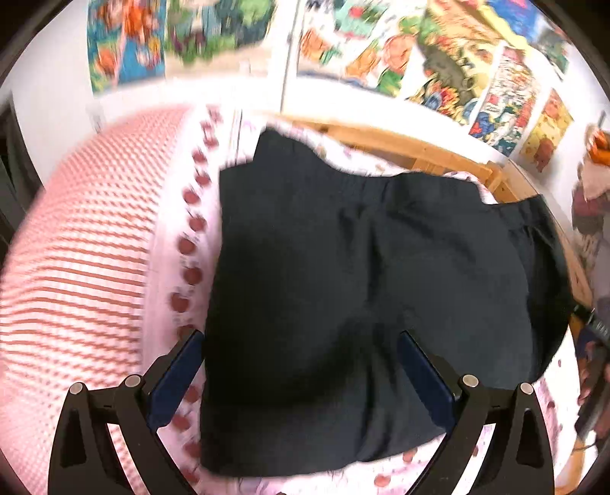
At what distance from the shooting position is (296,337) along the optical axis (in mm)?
134

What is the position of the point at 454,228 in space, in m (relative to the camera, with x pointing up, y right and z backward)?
(0.031, 0.139, -0.178)

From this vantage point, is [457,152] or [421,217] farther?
[457,152]

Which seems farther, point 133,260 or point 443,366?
point 133,260

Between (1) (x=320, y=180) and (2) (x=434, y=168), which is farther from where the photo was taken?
(2) (x=434, y=168)

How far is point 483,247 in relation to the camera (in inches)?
6.85

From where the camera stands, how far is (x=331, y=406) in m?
0.122

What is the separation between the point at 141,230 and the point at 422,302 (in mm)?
238

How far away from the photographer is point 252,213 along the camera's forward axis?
0.163 m

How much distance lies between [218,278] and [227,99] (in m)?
0.520

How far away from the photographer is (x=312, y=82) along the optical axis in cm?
42.6

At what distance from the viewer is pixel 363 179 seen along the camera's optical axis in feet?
0.671

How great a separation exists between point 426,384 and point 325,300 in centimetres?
8.2

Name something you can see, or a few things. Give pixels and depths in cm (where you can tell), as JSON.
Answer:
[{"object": "dark navy garment", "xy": [365, 289], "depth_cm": 15.2}, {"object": "white sheet", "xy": [198, 243], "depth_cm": 19.5}, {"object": "pink checked pillow", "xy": [81, 258]}]

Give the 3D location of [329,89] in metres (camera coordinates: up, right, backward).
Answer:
(0.414, 0.067, -0.442)

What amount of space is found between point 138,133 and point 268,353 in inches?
10.70

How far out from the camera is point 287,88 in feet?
1.439

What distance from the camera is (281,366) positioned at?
0.418 ft
